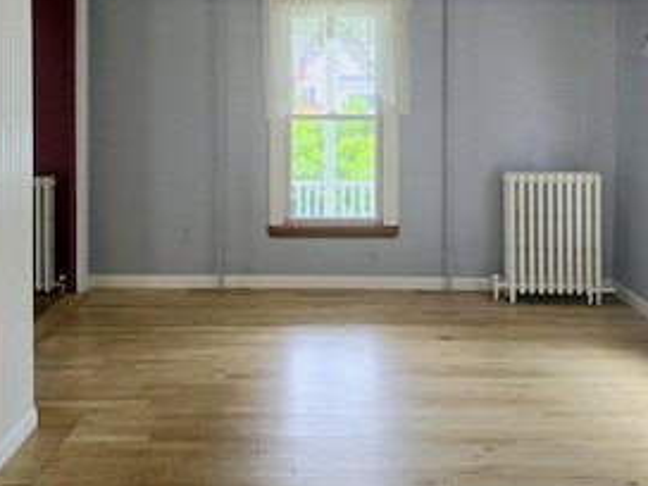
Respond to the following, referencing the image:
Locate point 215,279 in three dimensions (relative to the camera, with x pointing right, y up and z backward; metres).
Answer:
(-0.80, -0.22, -4.82)

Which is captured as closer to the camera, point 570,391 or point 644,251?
point 570,391

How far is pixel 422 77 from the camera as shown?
4546mm

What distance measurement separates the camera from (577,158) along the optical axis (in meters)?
4.65

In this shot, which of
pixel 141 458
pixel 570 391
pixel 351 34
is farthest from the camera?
pixel 351 34

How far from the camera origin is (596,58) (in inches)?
177

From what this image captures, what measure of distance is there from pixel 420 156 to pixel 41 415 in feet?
9.50

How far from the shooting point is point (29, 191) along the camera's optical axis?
2680 millimetres

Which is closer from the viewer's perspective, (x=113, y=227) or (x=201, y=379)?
(x=201, y=379)

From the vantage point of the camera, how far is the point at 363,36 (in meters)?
4.39

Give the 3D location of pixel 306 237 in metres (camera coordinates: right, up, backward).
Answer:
(-0.14, 0.09, -4.78)

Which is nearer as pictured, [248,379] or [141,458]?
[141,458]

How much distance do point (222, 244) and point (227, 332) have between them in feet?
2.99

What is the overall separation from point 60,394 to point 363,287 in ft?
7.43

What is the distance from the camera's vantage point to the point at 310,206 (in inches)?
189

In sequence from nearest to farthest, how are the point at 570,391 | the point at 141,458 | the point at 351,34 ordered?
the point at 141,458, the point at 570,391, the point at 351,34

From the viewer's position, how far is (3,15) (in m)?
2.32

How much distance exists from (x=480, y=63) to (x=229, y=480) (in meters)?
3.23

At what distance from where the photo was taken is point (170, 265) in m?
4.81

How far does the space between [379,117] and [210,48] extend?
4.36 ft

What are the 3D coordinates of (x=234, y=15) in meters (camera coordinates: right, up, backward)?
(-0.65, 1.65, -4.39)

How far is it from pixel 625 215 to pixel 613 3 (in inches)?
59.0

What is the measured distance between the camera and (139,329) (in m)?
4.07
